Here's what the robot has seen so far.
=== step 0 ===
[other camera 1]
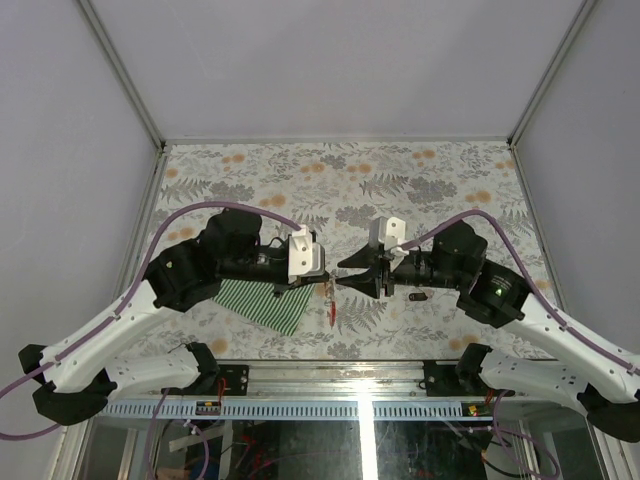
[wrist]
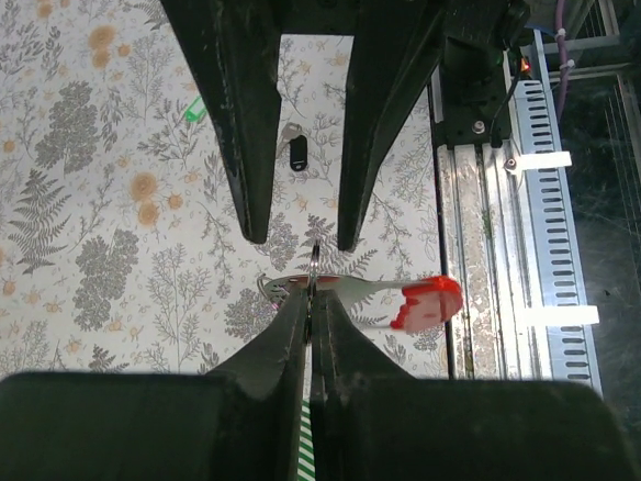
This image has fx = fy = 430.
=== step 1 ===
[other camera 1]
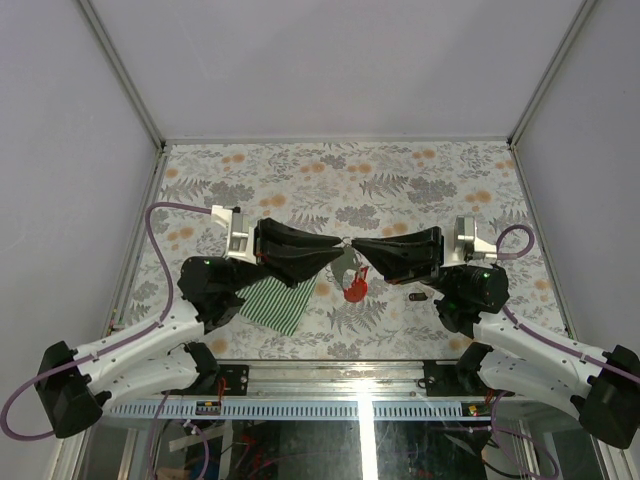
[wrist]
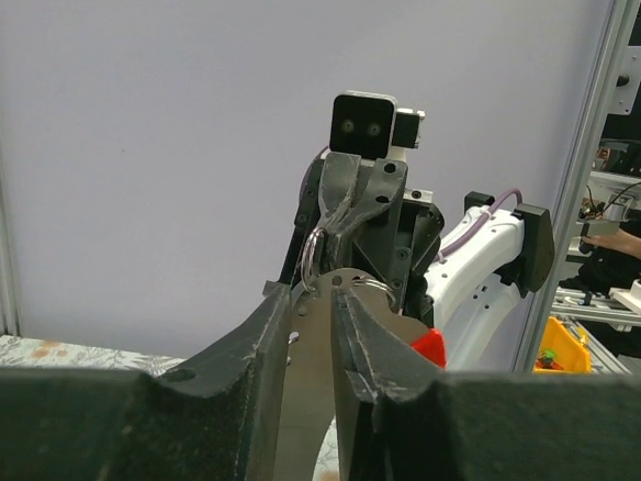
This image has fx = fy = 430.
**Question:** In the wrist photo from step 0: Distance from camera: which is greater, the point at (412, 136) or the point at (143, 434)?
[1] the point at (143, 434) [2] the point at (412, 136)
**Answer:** 2

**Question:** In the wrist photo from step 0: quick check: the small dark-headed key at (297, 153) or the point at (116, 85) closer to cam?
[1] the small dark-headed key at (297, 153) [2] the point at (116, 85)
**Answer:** 1

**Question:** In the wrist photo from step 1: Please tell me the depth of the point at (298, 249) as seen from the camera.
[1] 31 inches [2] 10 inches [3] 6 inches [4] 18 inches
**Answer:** 2

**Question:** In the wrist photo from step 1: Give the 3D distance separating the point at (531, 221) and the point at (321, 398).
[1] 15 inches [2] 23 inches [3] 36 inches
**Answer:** 1

